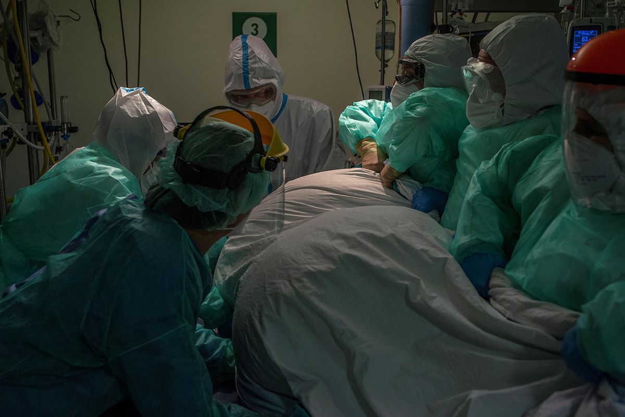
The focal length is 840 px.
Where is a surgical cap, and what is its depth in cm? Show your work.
Position in the image: (202, 198)
Edge pixels: (168, 214), (253, 138)
Size in the image = √((253 - 168)² + (214 - 138)²) = 114 px
Actual size ≈ 26.3 cm
Depth = focal length × actual size / size in the image = 840 × 26.3 / 114 = 193.8 cm
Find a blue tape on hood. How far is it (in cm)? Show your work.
Position in the image: (246, 62)
Edge pixels: (244, 35), (247, 89)
Size in the image = √((247 - 244)² + (89 - 35)²) = 54 px
Actual size ≈ 22.9 cm
Depth = focal length × actual size / size in the image = 840 × 22.9 / 54 = 356.2 cm
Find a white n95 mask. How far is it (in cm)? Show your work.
Position in the image: (485, 110)
Edge pixels: (466, 114), (502, 107)
Size in the image = √((502 - 466)² + (114 - 107)²) = 37 px
Actual size ≈ 10.8 cm
Depth = focal length × actual size / size in the image = 840 × 10.8 / 37 = 245.2 cm
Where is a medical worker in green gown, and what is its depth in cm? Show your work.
Position in the image: (505, 100)
Edge pixels: (441, 224), (552, 18)
Size in the image = √((552 - 441)² + (224 - 18)²) = 234 px
Actual size ≈ 67.2 cm
Depth = focal length × actual size / size in the image = 840 × 67.2 / 234 = 241.2 cm
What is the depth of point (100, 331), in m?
1.889
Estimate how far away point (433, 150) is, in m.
2.717
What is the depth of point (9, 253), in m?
2.597
